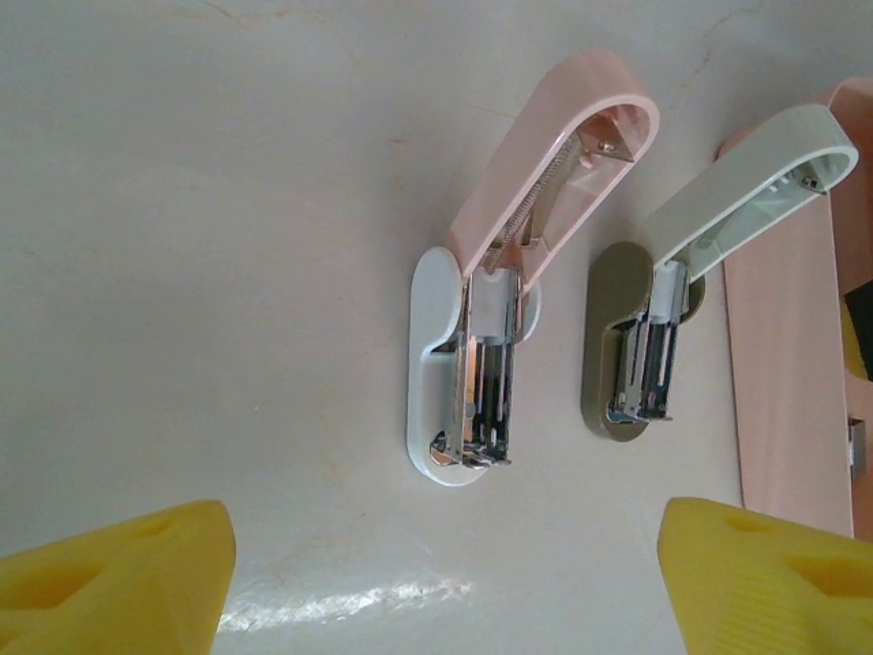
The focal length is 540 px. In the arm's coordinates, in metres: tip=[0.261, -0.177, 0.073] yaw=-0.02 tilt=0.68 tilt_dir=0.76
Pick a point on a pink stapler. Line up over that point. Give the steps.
Pink stapler: at (587, 126)
Going straight down, the gripper lands at: (339, 461)
Gap right in the picture ≈ 0.033 m
Gap up in the picture ≈ 0.075 m
Picture right, in the arm's axes = (cos(yaw), sin(yaw)) = (cos(-0.02), sin(-0.02)) = (1.000, -0.020)
Picture up, in the arm's axes = (-sin(yaw), cos(yaw)) = (0.020, 1.000)
Move = gap right * picture right + gap up * picture up = 0.033 * (1.000, -0.020) + 0.075 * (0.020, 1.000) = (0.035, 0.074) m
New position = tip + move = (0.261, -0.177) + (0.035, 0.074) = (0.296, -0.103) m
Length of the move = sqrt(0.035^2 + 0.074^2) = 0.082 m
Already lined up (within 0.02 m)? 0.082 >= 0.02, so no
